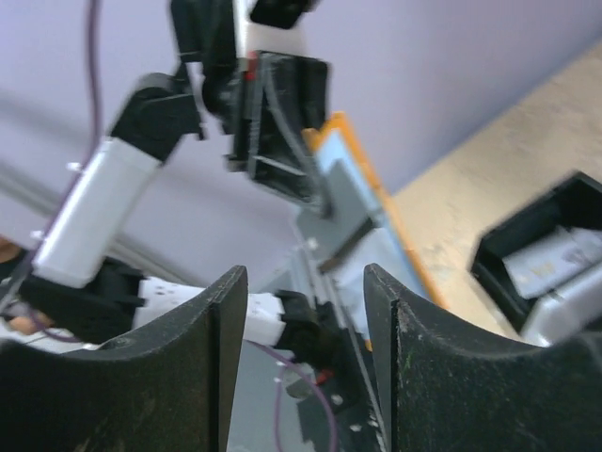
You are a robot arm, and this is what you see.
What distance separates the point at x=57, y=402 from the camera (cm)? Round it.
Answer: 4 cm
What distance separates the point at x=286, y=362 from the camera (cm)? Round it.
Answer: 64 cm
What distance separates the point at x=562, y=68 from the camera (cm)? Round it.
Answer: 67 cm
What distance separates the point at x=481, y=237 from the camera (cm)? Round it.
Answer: 49 cm
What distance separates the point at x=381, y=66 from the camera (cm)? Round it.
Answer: 65 cm
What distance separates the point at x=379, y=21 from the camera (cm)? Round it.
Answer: 60 cm
